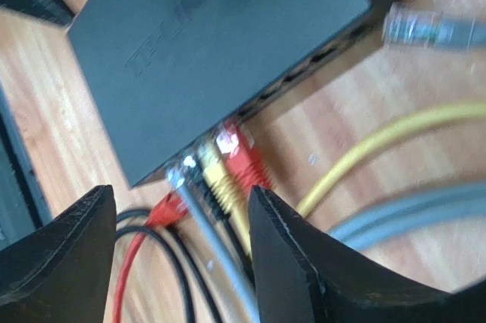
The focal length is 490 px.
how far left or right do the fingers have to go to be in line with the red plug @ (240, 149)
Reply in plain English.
That's 2.6 centimetres to the right.
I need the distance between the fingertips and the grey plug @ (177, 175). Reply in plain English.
9.4 centimetres away.
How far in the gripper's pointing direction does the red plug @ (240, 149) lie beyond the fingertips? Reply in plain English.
About 4.9 centimetres along the axis.
